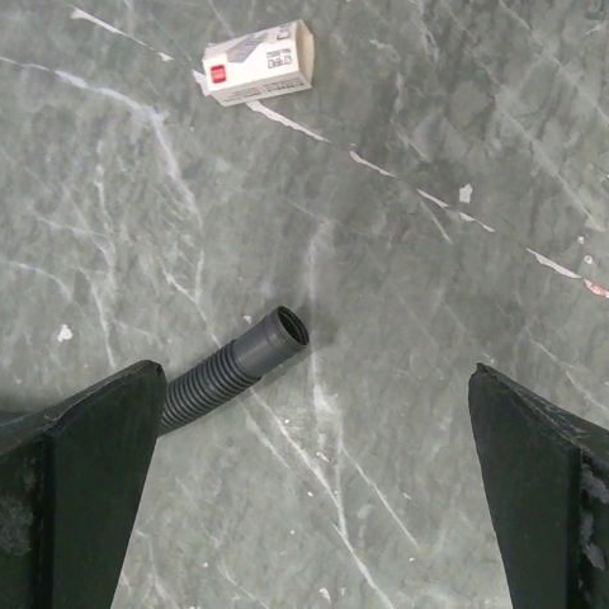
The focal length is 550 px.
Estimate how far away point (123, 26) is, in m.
0.337
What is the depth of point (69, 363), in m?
0.345
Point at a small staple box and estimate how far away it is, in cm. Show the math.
Pixel: (259, 60)
Endpoints: (205, 77), (314, 52)
Apparent size = √((314 − 205)² + (77 − 52)²) = 112 px
True size ≈ 5.9 cm
Distance = focal length × true size / apparent size = 550 × 5.9 / 112 = 29.0 cm
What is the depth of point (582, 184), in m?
0.232
